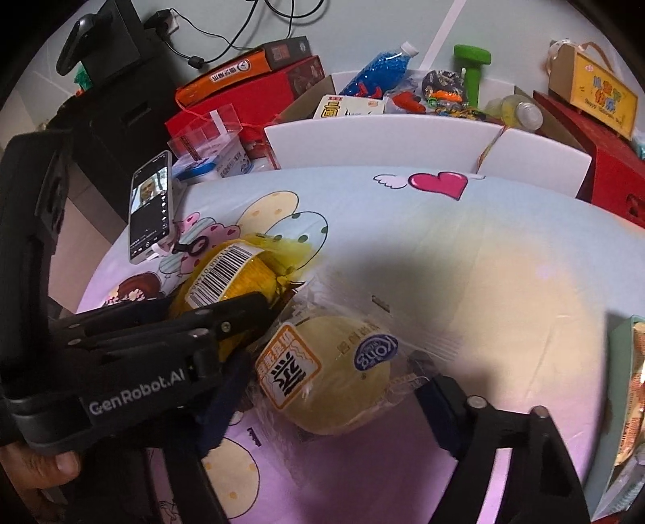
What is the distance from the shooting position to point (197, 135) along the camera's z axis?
32.0 cm

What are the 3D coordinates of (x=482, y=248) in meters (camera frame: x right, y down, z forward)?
(0.109, -0.025, 0.147)

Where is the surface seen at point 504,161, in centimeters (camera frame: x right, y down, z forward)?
(19.1, -13.3, 19.1)

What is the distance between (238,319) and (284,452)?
0.253 ft

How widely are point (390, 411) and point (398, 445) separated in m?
0.02

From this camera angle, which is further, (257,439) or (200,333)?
(257,439)

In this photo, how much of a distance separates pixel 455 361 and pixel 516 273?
7.8 cm

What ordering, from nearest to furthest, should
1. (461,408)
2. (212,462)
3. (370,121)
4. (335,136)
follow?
(461,408)
(212,462)
(370,121)
(335,136)

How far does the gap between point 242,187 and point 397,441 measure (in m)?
0.28

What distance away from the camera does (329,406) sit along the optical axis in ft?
0.29

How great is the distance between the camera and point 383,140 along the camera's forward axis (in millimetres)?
228

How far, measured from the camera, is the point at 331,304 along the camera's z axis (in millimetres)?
110

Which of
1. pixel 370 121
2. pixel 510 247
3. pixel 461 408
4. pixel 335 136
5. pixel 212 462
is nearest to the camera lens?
pixel 461 408

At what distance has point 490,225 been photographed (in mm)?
155

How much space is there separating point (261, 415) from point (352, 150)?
0.872 ft

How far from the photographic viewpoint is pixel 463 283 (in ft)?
0.45

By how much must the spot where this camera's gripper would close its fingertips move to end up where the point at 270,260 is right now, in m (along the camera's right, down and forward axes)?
(-0.034, -0.051, 0.014)

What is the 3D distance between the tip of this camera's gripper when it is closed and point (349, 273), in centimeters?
5.6

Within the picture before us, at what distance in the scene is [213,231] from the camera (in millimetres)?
223

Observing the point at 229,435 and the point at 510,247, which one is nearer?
the point at 229,435

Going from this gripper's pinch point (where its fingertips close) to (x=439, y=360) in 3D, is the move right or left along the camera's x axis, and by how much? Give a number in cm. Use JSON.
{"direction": "right", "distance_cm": 6.0}

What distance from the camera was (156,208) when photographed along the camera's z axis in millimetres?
243

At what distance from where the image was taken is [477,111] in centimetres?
28.4

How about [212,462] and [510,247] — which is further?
[510,247]

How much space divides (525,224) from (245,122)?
44.1 centimetres

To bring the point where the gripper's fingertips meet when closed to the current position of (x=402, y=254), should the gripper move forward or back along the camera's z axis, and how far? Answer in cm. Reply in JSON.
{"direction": "forward", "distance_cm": 3.1}

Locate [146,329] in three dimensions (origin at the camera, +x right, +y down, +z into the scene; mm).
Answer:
(-68, 17, 75)
